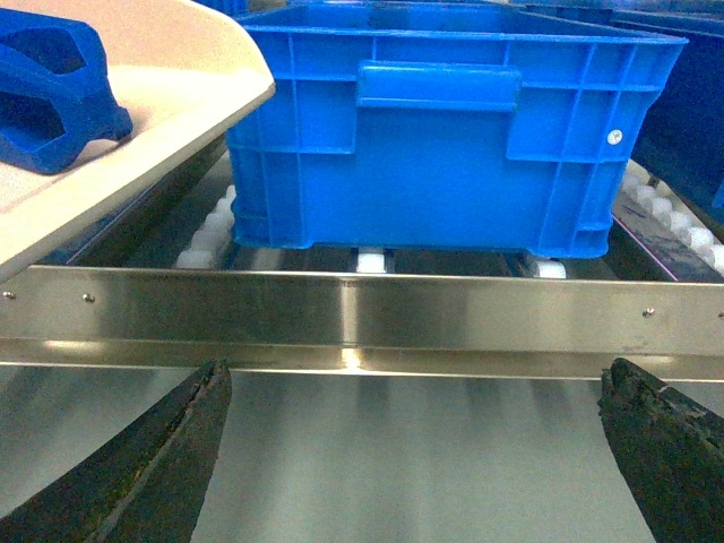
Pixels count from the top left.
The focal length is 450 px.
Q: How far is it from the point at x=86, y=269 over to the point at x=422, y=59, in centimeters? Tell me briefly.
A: I'd say 26.6 cm.
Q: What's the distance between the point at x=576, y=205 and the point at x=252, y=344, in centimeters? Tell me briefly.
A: Estimated: 26.7 cm.
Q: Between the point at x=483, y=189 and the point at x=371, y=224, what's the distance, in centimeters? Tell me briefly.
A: ~9.0 cm
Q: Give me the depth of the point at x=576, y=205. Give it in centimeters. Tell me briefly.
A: Close to 34.9 cm.
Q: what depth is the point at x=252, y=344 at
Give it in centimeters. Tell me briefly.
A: Maybe 33.5 cm.
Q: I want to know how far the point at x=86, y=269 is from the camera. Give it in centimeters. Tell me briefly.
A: Looks like 31.3 cm.
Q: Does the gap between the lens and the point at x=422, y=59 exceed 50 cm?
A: no
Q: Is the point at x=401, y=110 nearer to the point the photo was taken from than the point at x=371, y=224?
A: yes
